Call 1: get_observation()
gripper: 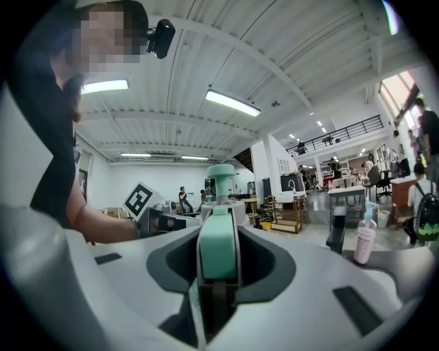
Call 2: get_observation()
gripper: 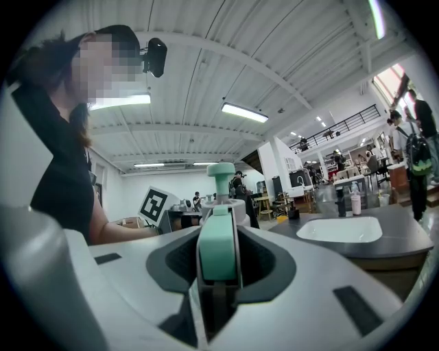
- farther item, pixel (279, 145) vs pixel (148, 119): Pixel (279, 145).
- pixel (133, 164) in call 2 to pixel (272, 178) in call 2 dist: 5.84m.
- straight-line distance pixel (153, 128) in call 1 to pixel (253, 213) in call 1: 3.62m.
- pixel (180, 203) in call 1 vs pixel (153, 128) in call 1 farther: Pixel (180, 203) in call 1.
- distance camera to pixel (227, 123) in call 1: 2.74m.
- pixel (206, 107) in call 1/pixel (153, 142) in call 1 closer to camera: Pixel (206, 107) in call 1.
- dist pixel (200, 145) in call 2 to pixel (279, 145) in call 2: 2.68m.
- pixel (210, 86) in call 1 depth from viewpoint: 1.51m.
